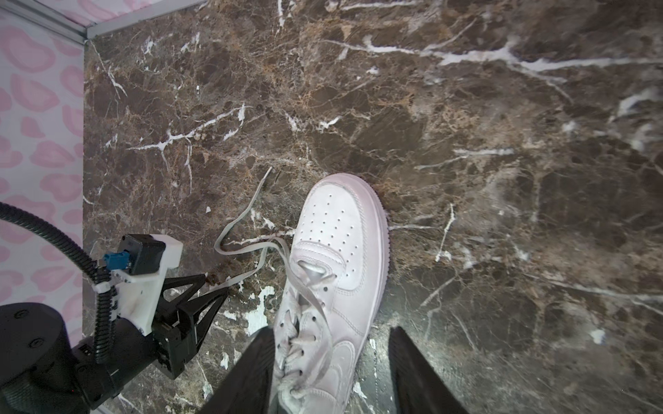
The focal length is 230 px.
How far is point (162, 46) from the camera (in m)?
0.382
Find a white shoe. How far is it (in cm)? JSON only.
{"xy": [339, 256], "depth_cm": 20.6}
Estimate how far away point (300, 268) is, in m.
0.208
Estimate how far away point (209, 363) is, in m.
0.361
